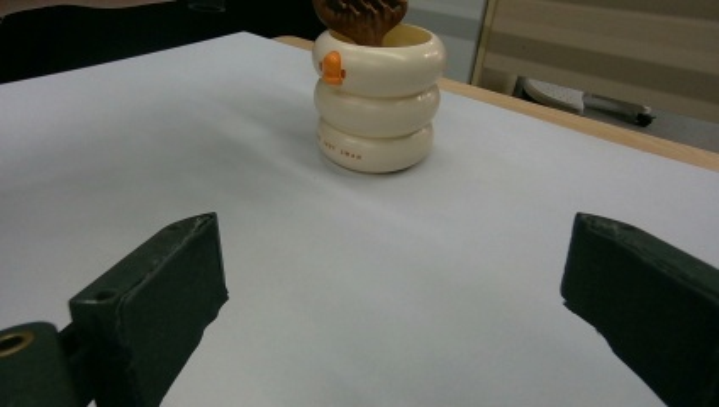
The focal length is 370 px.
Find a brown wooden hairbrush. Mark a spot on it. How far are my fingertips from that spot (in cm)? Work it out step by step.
Where the fingertips would meet: at (388, 224), depth ≈ 11.2 cm
Brown wooden hairbrush: at (363, 19), depth ≈ 27.2 cm
Ahead = object depth − fingertip depth = 27.2 − 11.2 = 16.0 cm
Right of the fingertips ≈ -0.5 cm
Down from the fingertips ≈ -14.3 cm
Distance = √(ahead² + right² + down²) = √(16.0² + (-0.5)² + (-14.3)²) = 21.5 cm
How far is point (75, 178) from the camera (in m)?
0.289
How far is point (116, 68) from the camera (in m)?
0.484
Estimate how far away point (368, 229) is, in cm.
25.4
